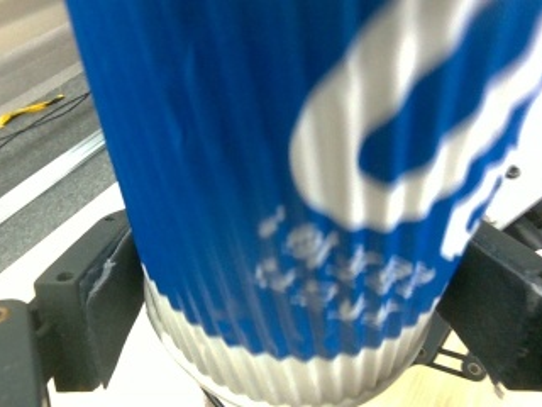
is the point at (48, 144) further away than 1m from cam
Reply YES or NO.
YES
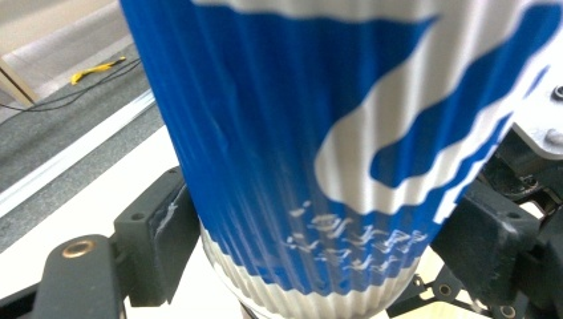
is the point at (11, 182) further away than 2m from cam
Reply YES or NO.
NO
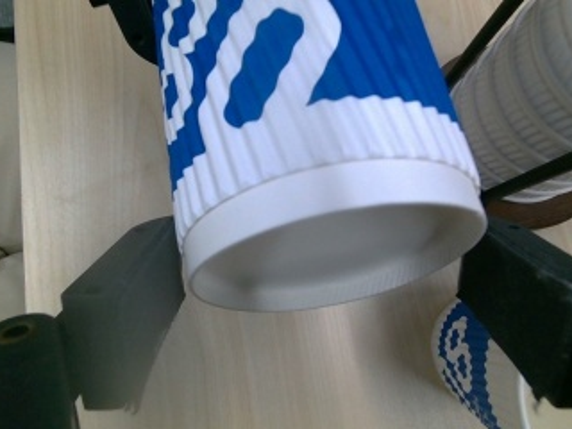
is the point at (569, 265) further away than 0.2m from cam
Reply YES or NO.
NO
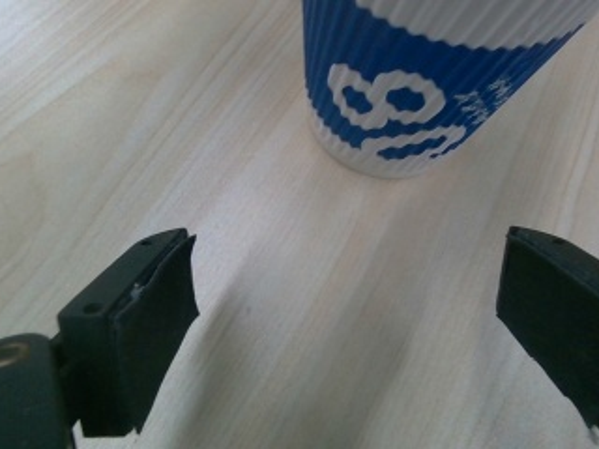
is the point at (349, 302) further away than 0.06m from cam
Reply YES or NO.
YES
